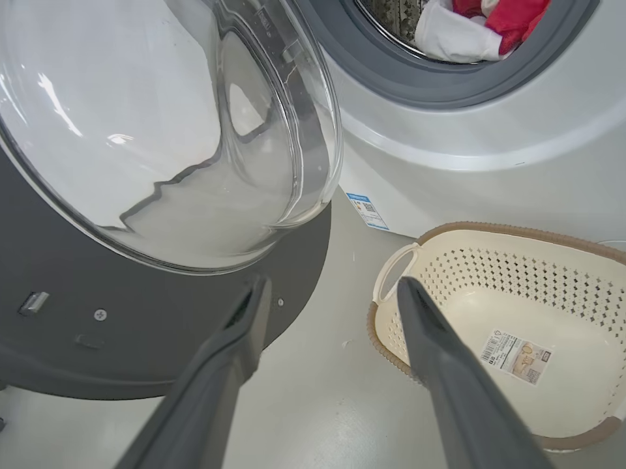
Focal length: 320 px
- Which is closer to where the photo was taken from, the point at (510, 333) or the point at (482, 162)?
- the point at (482, 162)
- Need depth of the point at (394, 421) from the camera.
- about 45.9 cm
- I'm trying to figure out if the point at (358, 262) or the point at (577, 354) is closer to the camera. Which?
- the point at (577, 354)
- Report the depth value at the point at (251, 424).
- about 58.3 cm
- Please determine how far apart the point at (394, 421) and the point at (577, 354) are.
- about 25.8 cm
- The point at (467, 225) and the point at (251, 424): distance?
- about 50.8 cm
